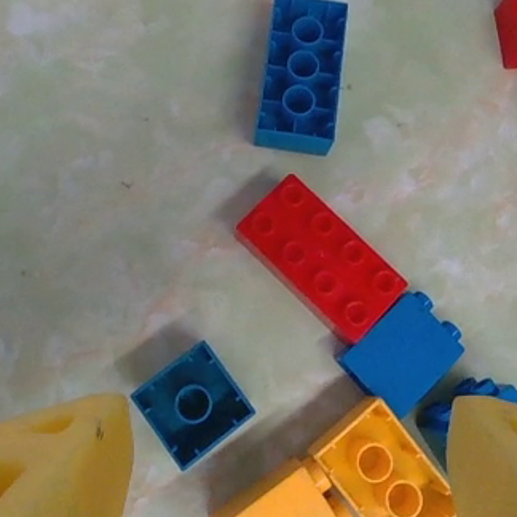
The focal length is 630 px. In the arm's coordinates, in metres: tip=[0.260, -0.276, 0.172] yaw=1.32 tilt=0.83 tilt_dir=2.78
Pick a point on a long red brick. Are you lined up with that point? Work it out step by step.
Long red brick: at (323, 257)
Going straight down, the gripper lands at: (246, 390)
Offset right in the picture ≈ 0.028 m
Offset up in the picture ≈ 0.048 m
Picture right, in the arm's axes = (cos(yaw), sin(yaw)) = (cos(1.32), sin(1.32)) = (0.248, 0.969)
Picture up, in the arm's axes = (-sin(yaw), cos(yaw)) = (-0.969, 0.248)
Move = offset right · picture right + offset up · picture up = 0.028 · (0.248, 0.969) + 0.048 · (-0.969, 0.248) = (-0.040, 0.039) m
New position = tip + move = (0.260, -0.276) + (-0.040, 0.039) = (0.220, -0.237) m
Distance to move = √((-0.040)² + 0.039²) = 0.056 m
Lined up (within 0.02 m)? 0.056 ≥ 0.02, so no
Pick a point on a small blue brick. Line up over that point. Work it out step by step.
Small blue brick: at (190, 404)
Going straight down, the gripper lands at: (246, 390)
Offset right in the picture ≈ -0.020 m
Offset up in the picture ≈ -0.005 m
Picture right, in the arm's axes = (cos(yaw), sin(yaw)) = (cos(1.32), sin(1.32)) = (0.248, 0.969)
Picture up, in the arm's axes = (-sin(yaw), cos(yaw)) = (-0.969, 0.248)
Move = offset right · picture right + offset up · picture up = -0.020 · (0.248, 0.969) + (-0.005) · (-0.969, 0.248) = (0.000, -0.021) m
New position = tip + move = (0.260, -0.276) + (0.000, -0.021) = (0.260, -0.297) m
Distance to move = √(0.000² + (-0.021)²) = 0.021 m
Lined up before moving (within 0.02 m)? 0.021 ≥ 0.02, so no
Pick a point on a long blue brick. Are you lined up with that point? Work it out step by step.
Long blue brick: at (302, 72)
Going straight down, the gripper lands at: (246, 390)
Offset right in the picture ≈ 0.020 m
Offset up in the picture ≈ 0.129 m
Picture right, in the arm's axes = (cos(yaw), sin(yaw)) = (cos(1.32), sin(1.32)) = (0.248, 0.969)
Picture up, in the arm's axes = (-sin(yaw), cos(yaw)) = (-0.969, 0.248)
Move = offset right · picture right + offset up · picture up = 0.020 · (0.248, 0.969) + 0.129 · (-0.969, 0.248) = (-0.120, 0.051) m
New position = tip + move = (0.260, -0.276) + (-0.120, 0.051) = (0.140, -0.225) m
Distance to move = √((-0.120)² + 0.051²) = 0.130 m
Lined up (within 0.02 m)? 0.130 ≥ 0.02, so no
